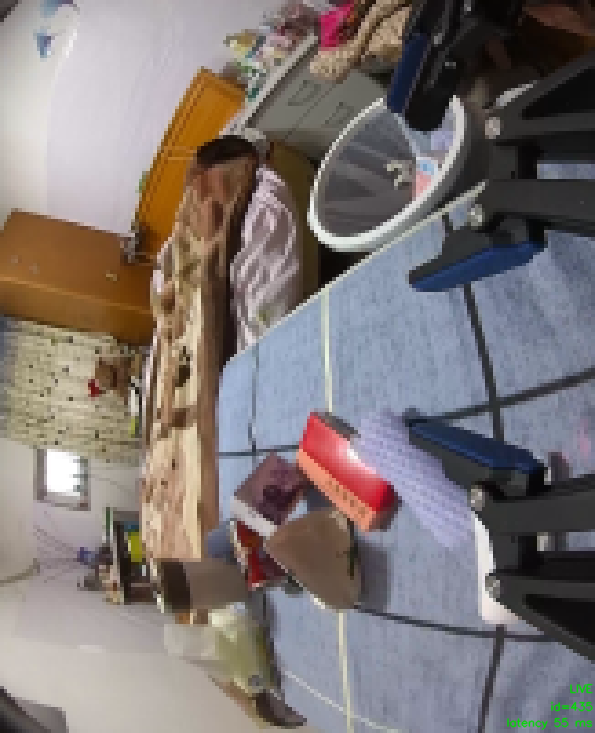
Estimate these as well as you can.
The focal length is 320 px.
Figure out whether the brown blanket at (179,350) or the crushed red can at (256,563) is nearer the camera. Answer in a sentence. Of the crushed red can at (256,563) and the brown blanket at (179,350), the one in front from the camera's view is the crushed red can.
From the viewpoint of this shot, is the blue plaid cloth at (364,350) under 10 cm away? nope
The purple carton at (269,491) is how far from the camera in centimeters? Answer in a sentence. Seen from the camera, the purple carton at (269,491) lies at a depth of 27.0 cm.
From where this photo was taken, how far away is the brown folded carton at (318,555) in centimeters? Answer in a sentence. The camera is separated from the brown folded carton at (318,555) by 23.0 cm.
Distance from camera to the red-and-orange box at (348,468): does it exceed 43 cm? nope
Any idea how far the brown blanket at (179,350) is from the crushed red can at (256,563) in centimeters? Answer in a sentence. Measured in 3D, the distance from the brown blanket at (179,350) to the crushed red can at (256,563) is 89.7 cm.
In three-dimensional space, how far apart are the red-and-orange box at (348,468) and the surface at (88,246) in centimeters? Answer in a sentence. A string stretched from the red-and-orange box at (348,468) to the surface at (88,246) would measure 239.2 cm.
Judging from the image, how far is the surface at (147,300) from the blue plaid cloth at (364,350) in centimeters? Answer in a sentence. The surface at (147,300) and the blue plaid cloth at (364,350) sit about 209.3 cm from each other.
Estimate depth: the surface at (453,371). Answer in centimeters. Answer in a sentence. The surface at (453,371) lies at roughly 19.6 cm from the camera.
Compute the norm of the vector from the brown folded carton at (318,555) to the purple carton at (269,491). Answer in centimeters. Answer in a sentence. The estimated distance from the purple carton at (269,491) to the brown folded carton at (318,555) is 7.3 cm.
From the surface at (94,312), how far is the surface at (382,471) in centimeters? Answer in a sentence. Between the surface at (94,312) and the surface at (382,471), the distance is 241.2 cm.
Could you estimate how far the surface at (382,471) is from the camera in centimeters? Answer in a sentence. The distance from the camera to the surface at (382,471) is 19.6 cm.
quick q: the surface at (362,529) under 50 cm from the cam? yep
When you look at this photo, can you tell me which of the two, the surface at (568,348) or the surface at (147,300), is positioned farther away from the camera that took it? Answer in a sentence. Checking the surface at (568,348) against the surface at (147,300), the farther from the camera turns out to be the surface at (147,300).
